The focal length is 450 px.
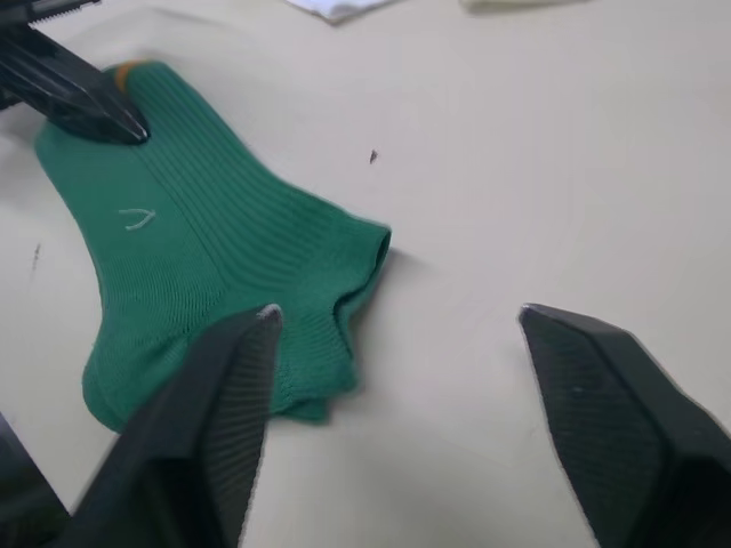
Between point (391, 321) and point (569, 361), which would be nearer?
point (569, 361)

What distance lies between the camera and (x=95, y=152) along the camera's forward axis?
21.7 cm

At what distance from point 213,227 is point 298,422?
0.288 ft

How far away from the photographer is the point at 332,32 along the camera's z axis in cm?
25.5

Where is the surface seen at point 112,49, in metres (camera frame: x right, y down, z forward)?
(-0.166, -0.145, 0.288)

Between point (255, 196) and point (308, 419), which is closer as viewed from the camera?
point (308, 419)

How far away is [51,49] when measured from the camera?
0.695 ft

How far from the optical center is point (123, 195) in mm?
199

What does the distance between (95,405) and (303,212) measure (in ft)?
0.312

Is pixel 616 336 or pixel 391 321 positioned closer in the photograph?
pixel 616 336

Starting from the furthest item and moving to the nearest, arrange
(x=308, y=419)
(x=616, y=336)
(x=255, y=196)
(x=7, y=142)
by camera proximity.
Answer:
(x=7, y=142)
(x=255, y=196)
(x=308, y=419)
(x=616, y=336)

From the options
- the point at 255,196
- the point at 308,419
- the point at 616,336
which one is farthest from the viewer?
the point at 255,196

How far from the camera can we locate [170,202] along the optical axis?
19.2cm

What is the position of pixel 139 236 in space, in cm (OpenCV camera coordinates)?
(-9.4, -1.4, 18.4)

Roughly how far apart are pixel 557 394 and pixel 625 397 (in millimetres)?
21

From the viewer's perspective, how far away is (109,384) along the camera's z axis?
140 mm

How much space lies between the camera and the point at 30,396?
156 mm

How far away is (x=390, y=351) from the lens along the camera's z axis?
0.471 ft

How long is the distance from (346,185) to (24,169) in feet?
0.593

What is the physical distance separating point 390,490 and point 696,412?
0.248ft

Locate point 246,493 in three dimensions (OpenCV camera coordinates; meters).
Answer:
(-0.020, 0.037, 0.073)

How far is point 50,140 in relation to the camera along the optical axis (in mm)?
224
